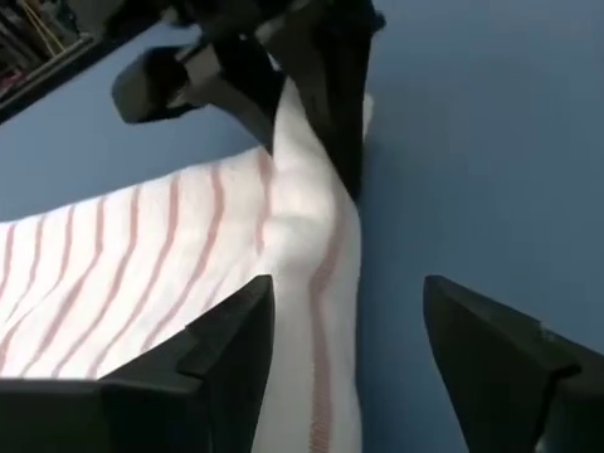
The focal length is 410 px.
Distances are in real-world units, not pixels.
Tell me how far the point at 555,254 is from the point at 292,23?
4.96 inches

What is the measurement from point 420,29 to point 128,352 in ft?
0.805

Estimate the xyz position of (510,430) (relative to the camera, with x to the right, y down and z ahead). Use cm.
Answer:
(3.5, 3.5, 6.7)

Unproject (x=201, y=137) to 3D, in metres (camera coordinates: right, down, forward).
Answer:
(-0.072, -0.064, 0.296)

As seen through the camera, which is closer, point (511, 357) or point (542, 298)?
point (511, 357)

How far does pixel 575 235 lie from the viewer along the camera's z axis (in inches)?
5.09

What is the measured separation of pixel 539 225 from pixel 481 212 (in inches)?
0.81

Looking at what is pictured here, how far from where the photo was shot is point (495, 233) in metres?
0.144

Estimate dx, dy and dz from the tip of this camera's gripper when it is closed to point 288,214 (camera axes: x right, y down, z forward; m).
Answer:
(-0.018, -0.025, 0.060)

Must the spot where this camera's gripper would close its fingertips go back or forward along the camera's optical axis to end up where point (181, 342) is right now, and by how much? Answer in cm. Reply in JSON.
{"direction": "back", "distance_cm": 3.9}

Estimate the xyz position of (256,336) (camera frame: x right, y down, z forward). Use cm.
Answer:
(-0.9, 2.3, 8.4)

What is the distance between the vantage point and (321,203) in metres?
0.167

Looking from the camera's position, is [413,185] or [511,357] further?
[413,185]

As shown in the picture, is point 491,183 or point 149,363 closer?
point 149,363

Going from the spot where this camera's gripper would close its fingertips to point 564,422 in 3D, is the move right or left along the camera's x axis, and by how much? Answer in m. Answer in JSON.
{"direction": "right", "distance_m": 0.023}

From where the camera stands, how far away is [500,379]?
69 millimetres

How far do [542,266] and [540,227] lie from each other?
1.5 cm

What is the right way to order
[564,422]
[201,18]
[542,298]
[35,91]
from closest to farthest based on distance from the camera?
[564,422], [542,298], [201,18], [35,91]

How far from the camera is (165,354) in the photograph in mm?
66

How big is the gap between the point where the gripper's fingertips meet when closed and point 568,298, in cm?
6.9

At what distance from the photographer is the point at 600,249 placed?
123 mm

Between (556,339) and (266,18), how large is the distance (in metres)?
0.152

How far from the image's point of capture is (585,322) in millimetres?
115

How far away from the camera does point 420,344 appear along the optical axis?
139mm

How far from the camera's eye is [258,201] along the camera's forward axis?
8.77 inches

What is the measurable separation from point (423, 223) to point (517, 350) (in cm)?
10.1

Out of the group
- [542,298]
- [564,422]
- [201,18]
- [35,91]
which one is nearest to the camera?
[564,422]
